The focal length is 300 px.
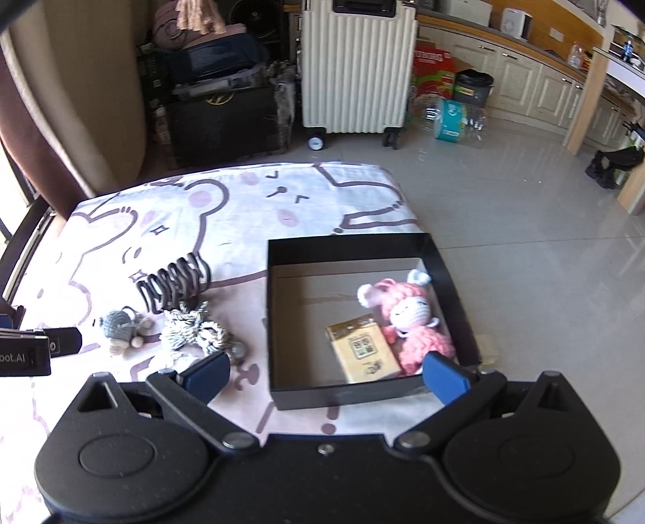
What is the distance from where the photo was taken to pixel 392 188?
1.733ft

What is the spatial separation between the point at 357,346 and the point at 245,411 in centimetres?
13.6

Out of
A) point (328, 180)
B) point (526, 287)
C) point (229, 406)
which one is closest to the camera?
point (229, 406)

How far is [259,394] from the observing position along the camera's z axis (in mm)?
294

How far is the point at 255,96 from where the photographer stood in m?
0.74

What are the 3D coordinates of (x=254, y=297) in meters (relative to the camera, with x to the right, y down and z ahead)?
(-0.093, 0.021, 0.369)

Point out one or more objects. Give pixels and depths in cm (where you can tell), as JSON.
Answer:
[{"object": "cream suitcase", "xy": [357, 69], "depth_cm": 74.7}, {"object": "grey crochet toy", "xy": [119, 327], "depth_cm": 28.9}, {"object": "pink crochet doll", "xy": [411, 319], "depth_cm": 30.9}, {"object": "black open box", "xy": [278, 323]}, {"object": "yellow packet", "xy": [365, 351], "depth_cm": 29.9}]

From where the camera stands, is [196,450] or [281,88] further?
[281,88]

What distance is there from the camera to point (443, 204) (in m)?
0.79

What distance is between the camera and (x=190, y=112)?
721 millimetres

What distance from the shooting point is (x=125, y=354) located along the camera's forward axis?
308 mm

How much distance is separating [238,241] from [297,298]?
13.9 centimetres

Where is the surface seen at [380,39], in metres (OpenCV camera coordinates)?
(0.154, -0.711, 0.667)

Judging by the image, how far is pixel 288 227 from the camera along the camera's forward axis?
45.0cm

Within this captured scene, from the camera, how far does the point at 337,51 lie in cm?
69.6

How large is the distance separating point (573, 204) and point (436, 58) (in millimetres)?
820

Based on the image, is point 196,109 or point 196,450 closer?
point 196,450

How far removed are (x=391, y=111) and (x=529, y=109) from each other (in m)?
1.20
